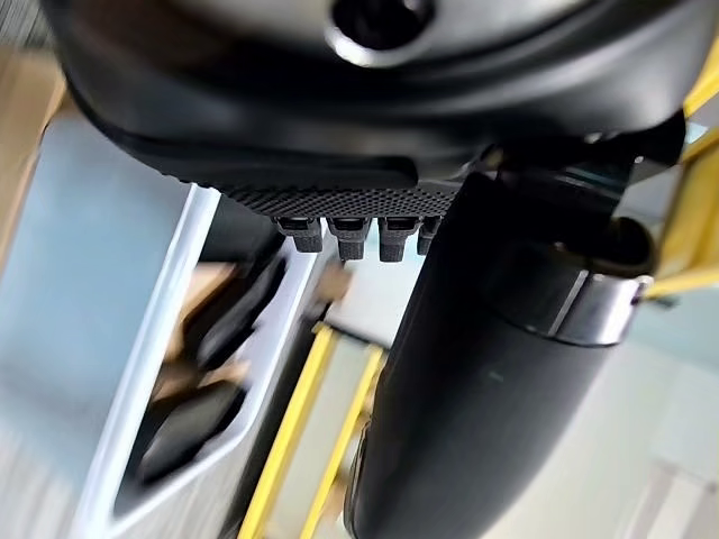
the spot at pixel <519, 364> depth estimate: 6.5 cm
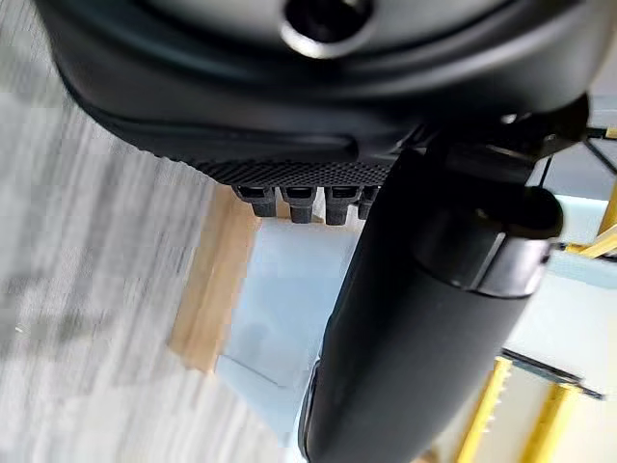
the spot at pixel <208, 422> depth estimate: 103.3 cm
